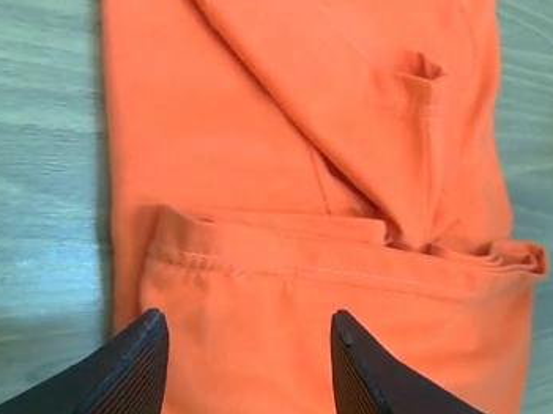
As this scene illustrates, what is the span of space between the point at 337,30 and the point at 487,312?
5.83 inches

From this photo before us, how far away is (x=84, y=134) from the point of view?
0.687ft

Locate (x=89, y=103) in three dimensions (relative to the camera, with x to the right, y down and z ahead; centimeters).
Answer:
(-6.4, -3.5, 21.1)

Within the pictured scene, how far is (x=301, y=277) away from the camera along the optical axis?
0.235 metres

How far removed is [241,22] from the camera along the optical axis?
0.235 metres

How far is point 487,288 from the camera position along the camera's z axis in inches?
11.14

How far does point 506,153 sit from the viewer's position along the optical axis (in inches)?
14.23

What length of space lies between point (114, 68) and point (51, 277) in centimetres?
7.5

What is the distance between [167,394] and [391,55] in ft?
0.591

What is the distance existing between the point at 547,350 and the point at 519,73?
0.554ft

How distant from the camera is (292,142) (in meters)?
0.252

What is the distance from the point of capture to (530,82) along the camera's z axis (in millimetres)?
384

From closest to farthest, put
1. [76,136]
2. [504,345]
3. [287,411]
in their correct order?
[76,136] < [287,411] < [504,345]

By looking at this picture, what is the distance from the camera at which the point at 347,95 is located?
26.1 centimetres

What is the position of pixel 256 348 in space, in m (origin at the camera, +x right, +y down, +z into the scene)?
(-0.007, 0.052, 0.221)

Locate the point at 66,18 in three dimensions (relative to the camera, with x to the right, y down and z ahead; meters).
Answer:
(-0.070, -0.063, 0.210)

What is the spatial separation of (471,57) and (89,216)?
0.716 feet

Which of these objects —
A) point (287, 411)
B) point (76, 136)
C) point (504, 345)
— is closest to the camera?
point (76, 136)

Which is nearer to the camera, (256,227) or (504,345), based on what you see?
(256,227)

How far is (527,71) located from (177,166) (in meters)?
0.257

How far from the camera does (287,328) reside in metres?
0.231

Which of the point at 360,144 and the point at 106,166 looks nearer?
the point at 106,166

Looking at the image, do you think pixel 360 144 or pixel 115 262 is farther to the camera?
pixel 360 144
